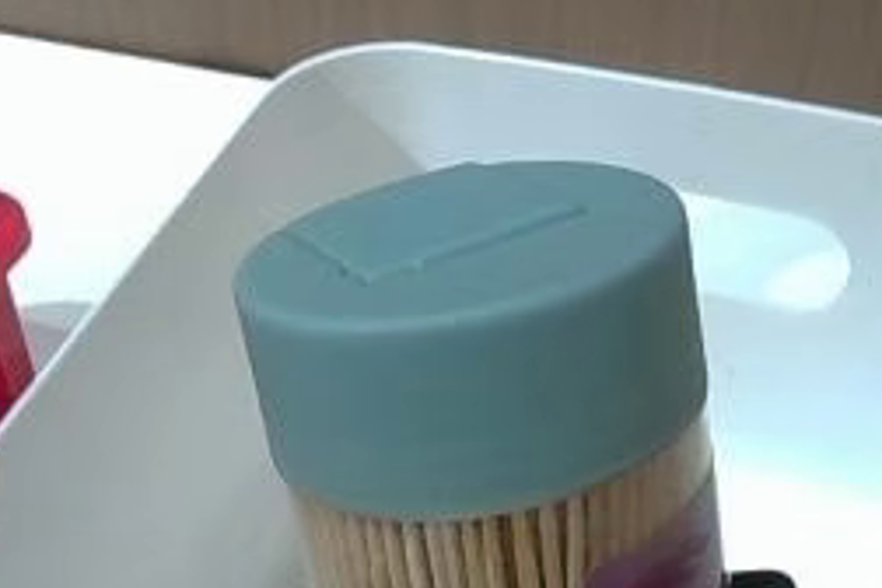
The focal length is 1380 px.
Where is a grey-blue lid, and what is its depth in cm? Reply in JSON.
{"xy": [477, 341], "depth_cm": 11.9}
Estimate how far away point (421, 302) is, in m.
0.12
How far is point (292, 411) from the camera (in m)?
0.13
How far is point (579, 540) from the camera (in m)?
0.13
